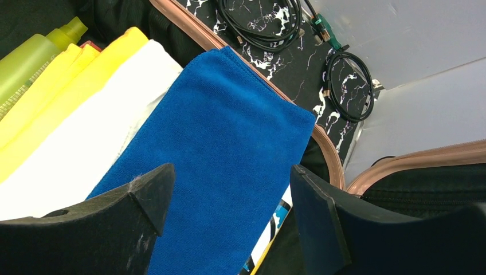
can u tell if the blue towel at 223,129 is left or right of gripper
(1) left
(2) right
(1) left
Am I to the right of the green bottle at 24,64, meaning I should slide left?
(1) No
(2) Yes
(2) Yes
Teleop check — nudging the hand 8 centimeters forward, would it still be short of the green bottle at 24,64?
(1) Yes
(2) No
(1) Yes
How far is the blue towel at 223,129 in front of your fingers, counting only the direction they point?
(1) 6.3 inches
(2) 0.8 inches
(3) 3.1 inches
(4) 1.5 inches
(3) 3.1 inches
